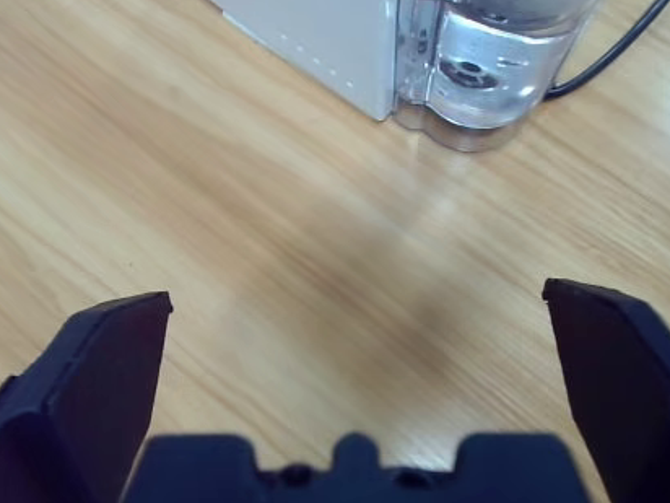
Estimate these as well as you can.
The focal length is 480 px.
Along the viewing direction, how far away is pixel 34,158? In millimeters, please.
roughly 309 mm
Say how far pixel 641,248 is from pixel 34,158. In millimeters, please.
roughly 357 mm
Depth estimate for pixel 4,205, please. In millimeters, please.
roughly 302 mm
Tell me the distance between pixel 487,15 and pixel 197,83. In millimeters, please.
roughly 184 mm
